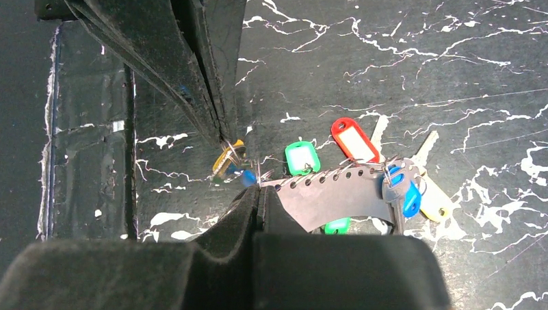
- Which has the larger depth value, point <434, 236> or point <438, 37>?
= point <438, 37>
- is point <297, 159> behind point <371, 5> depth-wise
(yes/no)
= no
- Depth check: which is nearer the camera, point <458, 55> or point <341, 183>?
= point <341, 183>
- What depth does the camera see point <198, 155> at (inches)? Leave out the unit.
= 9.6
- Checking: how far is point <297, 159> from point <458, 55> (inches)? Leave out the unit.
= 6.8
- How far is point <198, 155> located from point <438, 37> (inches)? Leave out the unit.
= 9.2
